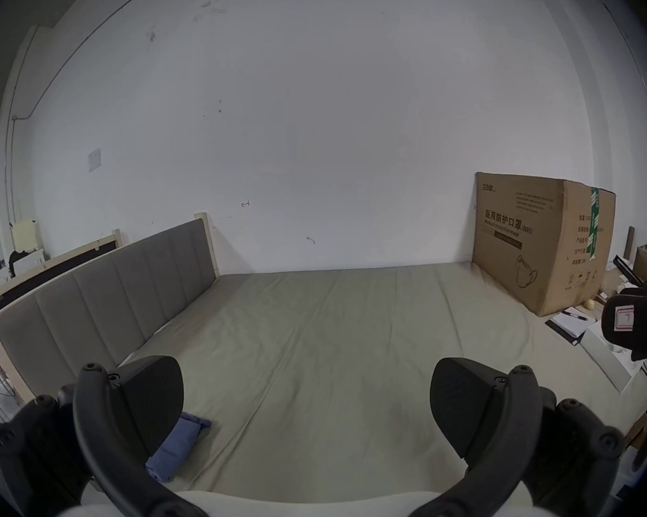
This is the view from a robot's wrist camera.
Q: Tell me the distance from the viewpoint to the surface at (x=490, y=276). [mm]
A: 920 mm.
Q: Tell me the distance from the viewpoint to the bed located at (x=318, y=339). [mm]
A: 660 mm.
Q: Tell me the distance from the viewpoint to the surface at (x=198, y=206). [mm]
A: 1130 mm.
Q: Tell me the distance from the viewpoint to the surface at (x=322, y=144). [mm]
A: 987 mm.
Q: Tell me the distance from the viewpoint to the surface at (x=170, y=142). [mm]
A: 1005 mm.
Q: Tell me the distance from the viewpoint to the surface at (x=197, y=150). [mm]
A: 1020 mm.
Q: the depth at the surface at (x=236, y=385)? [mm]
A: 487 mm.
